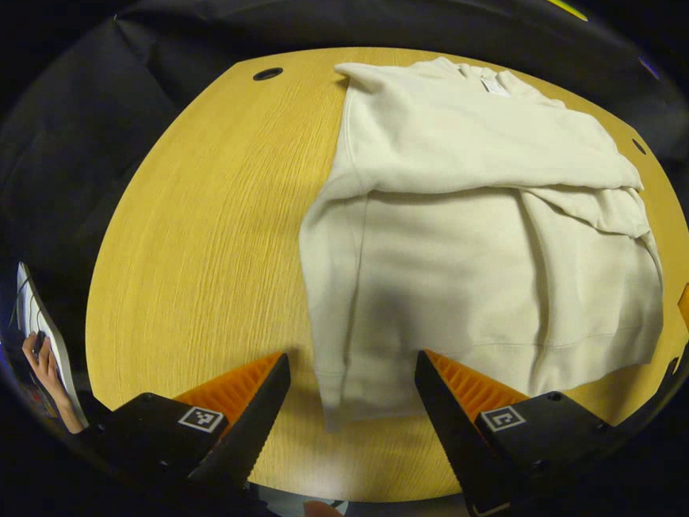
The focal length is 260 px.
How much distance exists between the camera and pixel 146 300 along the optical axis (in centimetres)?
17.8

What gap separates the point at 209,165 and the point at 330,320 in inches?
8.25

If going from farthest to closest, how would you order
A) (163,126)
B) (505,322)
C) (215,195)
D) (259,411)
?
(163,126) > (215,195) > (505,322) > (259,411)

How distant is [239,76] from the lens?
0.288m

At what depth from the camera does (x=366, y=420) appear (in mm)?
138

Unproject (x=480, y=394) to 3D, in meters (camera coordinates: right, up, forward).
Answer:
(0.056, -0.065, 0.080)

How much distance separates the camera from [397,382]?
13.9cm

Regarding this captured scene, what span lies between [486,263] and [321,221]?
0.118m

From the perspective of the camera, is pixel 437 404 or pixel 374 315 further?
pixel 374 315

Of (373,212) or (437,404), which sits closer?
(437,404)

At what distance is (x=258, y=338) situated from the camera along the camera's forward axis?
0.162 meters

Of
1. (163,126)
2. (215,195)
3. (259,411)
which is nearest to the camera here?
(259,411)

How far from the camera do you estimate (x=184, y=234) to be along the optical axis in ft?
0.637

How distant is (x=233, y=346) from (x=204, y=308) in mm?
41

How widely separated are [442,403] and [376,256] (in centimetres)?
10.8

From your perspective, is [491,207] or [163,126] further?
[163,126]

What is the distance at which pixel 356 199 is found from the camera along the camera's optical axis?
17.5 cm

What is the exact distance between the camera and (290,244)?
7.12 inches

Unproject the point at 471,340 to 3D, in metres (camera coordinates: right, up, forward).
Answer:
(0.081, -0.060, 0.140)

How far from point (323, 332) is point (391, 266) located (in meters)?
0.065

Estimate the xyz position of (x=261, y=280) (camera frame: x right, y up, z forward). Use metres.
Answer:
(-0.060, -0.018, 0.175)

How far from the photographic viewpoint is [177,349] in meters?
0.163

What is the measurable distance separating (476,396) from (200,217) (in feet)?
0.790
